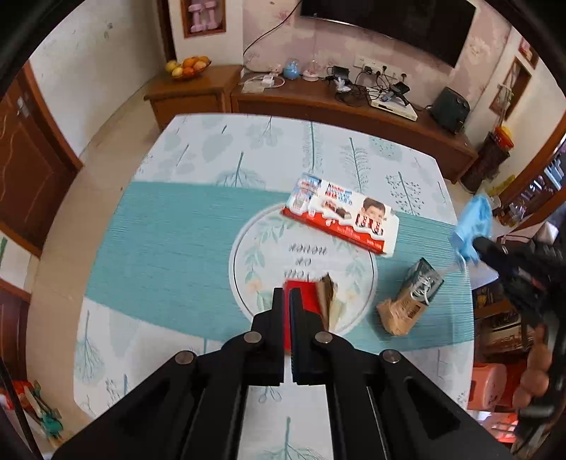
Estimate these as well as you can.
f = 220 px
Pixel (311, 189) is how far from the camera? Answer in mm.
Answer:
Approx. 324 mm.
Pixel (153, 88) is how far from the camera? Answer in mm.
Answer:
Approx. 865 mm.
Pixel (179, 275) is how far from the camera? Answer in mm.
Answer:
Approx. 267 mm.
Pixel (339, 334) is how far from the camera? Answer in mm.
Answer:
Approx. 247 mm.
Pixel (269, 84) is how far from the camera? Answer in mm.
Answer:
Approx. 1042 mm.
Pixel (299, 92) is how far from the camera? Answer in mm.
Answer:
Approx. 1031 mm.
